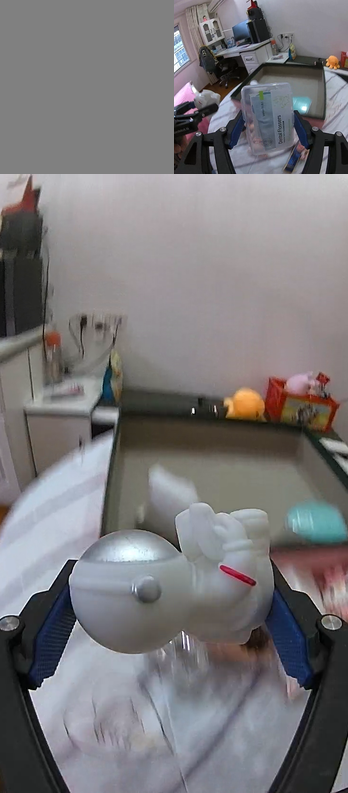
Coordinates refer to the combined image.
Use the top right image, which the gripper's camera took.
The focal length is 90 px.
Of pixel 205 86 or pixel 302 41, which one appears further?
pixel 205 86

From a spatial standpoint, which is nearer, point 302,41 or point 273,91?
point 273,91

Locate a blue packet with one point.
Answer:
(293, 159)

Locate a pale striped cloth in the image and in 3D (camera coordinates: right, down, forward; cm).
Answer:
(342, 113), at (22.6, 7.3, 16.3)

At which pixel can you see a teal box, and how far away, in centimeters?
(301, 103), 20.0 centimeters

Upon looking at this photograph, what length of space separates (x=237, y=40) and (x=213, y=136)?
6.395 feet

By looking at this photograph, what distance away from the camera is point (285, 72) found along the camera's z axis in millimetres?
385

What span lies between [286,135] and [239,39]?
6.221ft

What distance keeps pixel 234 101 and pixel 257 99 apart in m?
0.214

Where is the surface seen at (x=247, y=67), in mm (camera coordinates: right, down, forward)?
(-225, -304, 1405)

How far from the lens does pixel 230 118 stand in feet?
0.911

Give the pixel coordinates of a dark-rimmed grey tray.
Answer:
(324, 91)

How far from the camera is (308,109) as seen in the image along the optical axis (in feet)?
0.593

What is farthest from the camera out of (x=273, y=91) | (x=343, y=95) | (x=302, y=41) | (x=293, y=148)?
(x=302, y=41)

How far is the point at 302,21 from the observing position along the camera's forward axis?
0.914 m

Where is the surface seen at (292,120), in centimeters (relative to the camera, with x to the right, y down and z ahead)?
(3.6, 3.9, 9.5)

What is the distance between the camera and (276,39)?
1.341 metres

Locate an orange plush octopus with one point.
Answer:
(332, 62)

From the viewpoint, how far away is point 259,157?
6.21 inches

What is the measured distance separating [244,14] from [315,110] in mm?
1939

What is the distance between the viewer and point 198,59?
199.3cm

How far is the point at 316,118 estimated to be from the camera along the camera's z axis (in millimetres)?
147
